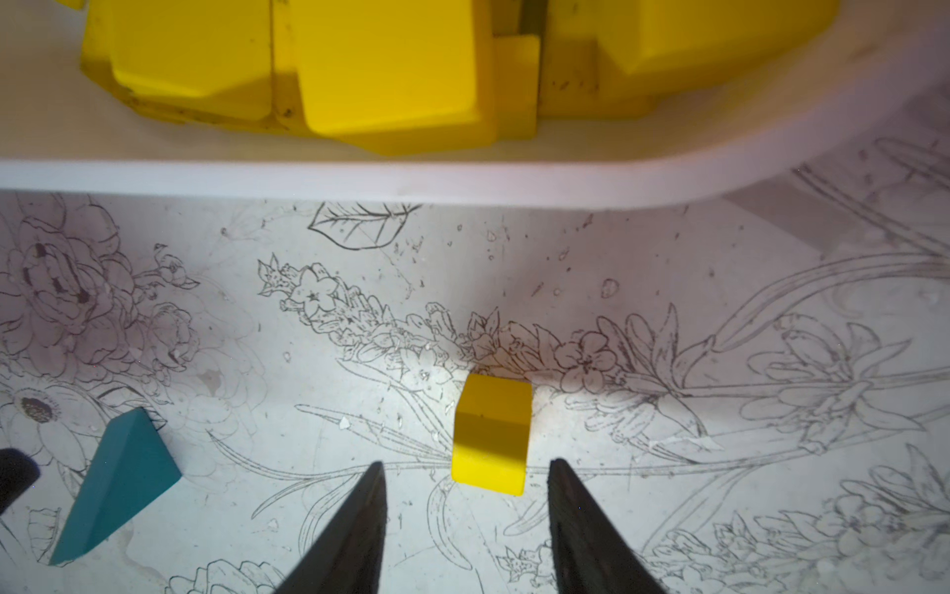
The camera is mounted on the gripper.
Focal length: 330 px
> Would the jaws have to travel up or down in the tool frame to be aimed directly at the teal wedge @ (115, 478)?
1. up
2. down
2
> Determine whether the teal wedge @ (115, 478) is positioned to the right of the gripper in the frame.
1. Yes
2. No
2
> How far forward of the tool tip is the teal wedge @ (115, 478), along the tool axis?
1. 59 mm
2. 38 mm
2
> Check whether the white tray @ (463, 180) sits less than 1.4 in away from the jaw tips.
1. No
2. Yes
1
